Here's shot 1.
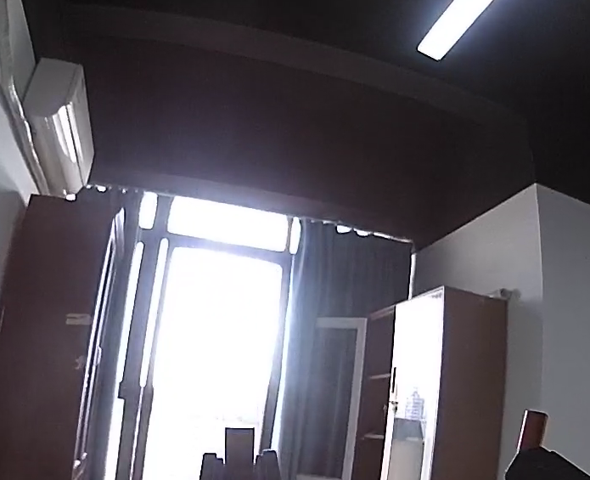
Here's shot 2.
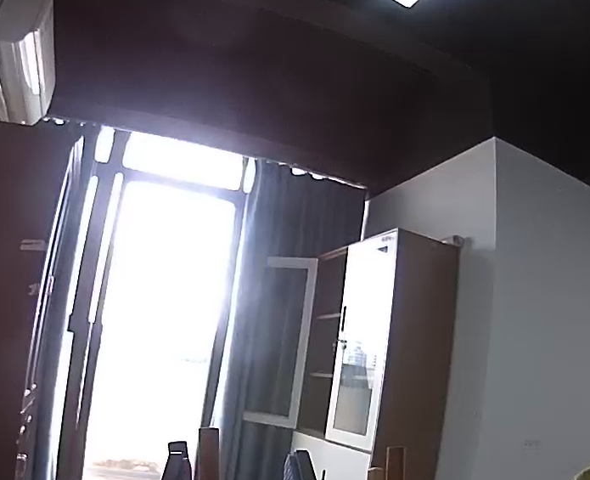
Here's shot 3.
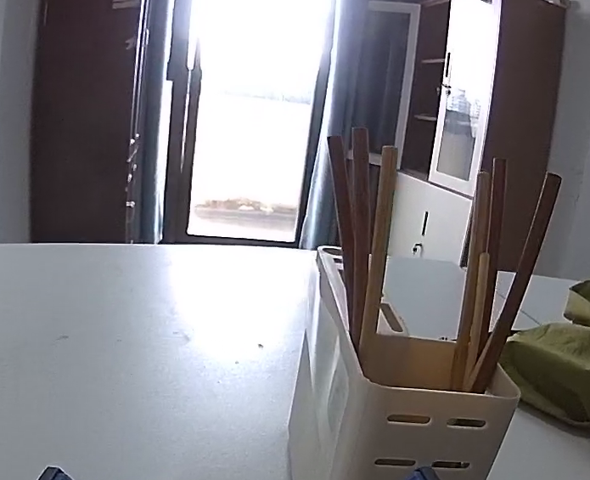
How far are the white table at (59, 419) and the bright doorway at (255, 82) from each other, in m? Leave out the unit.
3.20
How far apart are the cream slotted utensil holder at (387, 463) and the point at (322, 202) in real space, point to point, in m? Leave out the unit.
3.20
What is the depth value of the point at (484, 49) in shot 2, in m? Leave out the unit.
2.70
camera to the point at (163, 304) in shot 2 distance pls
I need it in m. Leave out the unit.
3.34
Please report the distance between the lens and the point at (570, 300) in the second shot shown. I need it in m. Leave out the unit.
2.59
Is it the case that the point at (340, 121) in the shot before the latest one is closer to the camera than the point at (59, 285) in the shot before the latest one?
No
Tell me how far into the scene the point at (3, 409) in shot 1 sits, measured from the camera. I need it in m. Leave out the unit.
1.88
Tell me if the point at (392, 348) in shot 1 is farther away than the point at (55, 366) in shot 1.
Yes
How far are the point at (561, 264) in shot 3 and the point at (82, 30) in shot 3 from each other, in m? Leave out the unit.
2.39
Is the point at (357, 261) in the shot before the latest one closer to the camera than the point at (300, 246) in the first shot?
Yes
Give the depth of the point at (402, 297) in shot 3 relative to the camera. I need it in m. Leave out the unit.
0.81
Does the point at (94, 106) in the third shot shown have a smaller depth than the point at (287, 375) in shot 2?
Yes
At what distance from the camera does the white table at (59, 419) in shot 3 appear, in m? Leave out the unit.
0.39
